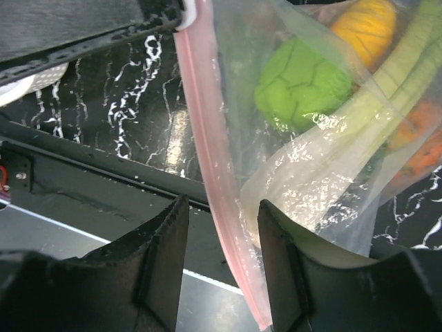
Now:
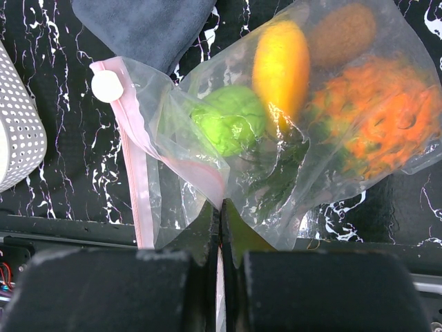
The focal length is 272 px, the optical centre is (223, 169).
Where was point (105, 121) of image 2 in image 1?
[135, 58]
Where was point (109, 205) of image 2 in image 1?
[121, 140]
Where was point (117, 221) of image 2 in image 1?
[126, 156]
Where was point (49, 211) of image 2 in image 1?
[56, 129]
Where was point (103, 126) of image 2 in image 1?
[131, 63]
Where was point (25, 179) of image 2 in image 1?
[35, 92]
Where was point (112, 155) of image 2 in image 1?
[135, 94]
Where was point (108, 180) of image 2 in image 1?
[125, 116]
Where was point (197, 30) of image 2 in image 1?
out of view
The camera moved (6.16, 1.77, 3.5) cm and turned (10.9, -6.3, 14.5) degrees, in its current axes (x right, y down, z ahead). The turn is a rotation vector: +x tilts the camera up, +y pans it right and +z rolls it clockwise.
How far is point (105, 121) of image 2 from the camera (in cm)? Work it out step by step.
Match in image 1: (135, 58)
Lens distortion: small
With the camera's turn undone = (135, 58) rotated by (-10.9, 6.3, -14.5) degrees = (154, 136)
Parallax in x = 154 − 105 = 49 px
Pixels from centre = 154 − 223 = -69 px
Depth = (focal length × move right − pixels from centre × move ahead) ÷ parallax = (272 × 6.16 − (-69) × 3.5) ÷ 49 = (1675.52 − (-241.5)) ÷ 49 = 1917.02 ÷ 49 = 39.1 cm
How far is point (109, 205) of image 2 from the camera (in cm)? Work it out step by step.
Match in image 1: (121, 140)
Lens distortion: small
With the camera's turn undone = (121, 140) rotated by (-10.9, 6.3, -14.5) degrees = (156, 214)
Parallax in x = 156 − 109 = 47 px
Pixels from centre = 156 − 223 = -67 px
Depth = (focal length × move right − pixels from centre × move ahead) ÷ parallax = (272 × 6.16 − (-67) × 3.5) ÷ 47 = (1675.52 − (-234.5)) ÷ 47 = 1910.02 ÷ 47 = 40.6 cm
